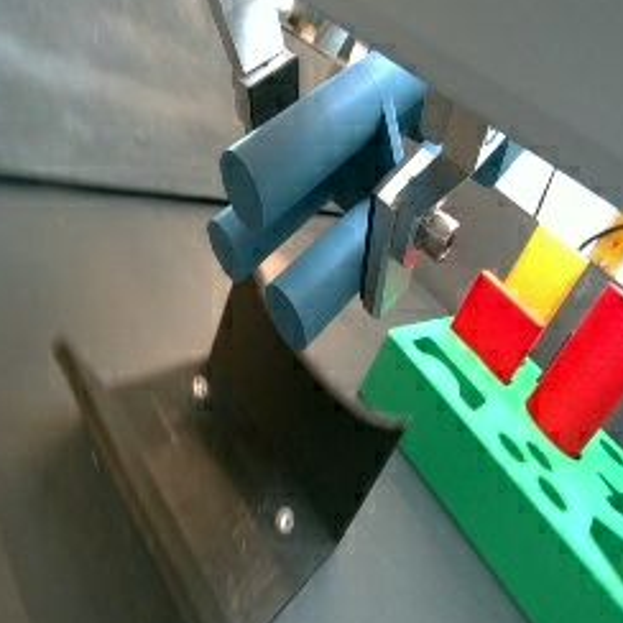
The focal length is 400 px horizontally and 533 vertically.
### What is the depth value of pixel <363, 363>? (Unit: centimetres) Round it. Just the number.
37

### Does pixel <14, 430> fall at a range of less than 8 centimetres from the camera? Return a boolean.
false

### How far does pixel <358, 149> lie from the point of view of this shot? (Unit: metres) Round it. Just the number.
0.13

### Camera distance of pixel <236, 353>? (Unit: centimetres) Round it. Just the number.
25

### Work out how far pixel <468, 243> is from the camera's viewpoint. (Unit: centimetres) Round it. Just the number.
58

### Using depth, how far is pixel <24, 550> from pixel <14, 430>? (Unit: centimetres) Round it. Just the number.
5

